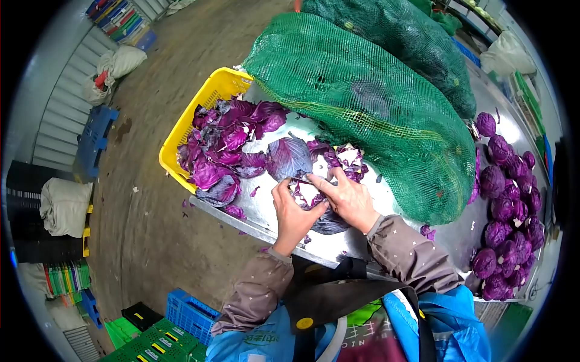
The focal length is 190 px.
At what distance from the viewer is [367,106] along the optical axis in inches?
13.45

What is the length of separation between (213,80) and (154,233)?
1.36 m

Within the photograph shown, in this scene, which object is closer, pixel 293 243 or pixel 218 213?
pixel 293 243

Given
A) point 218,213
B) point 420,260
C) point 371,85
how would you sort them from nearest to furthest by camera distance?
1. point 420,260
2. point 371,85
3. point 218,213

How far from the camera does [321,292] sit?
0.28 m

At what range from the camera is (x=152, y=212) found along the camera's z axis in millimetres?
1357

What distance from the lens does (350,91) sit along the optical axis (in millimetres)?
359

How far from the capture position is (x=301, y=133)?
473 millimetres

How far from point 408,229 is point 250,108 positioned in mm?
476

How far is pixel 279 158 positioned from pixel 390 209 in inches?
12.82

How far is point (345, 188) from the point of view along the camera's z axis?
323 mm

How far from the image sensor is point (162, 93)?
1.44 meters

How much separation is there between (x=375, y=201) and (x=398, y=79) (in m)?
0.32

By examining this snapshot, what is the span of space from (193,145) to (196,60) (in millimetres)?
1322

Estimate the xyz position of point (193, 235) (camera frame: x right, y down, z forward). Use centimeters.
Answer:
(-71.5, 39.9, 129.7)

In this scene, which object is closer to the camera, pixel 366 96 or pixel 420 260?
pixel 420 260

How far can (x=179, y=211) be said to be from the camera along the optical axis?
4.423 feet

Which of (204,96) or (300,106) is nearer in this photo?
(300,106)

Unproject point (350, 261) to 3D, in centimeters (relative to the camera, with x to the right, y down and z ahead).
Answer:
(15.3, 17.8, 38.4)

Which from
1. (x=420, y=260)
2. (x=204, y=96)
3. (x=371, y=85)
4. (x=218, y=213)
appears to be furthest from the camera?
(x=204, y=96)

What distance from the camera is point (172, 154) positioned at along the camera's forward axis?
0.84 meters

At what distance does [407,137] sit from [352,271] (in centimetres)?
31.2

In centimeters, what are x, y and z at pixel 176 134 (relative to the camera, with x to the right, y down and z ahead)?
(-54.3, -25.4, 79.4)
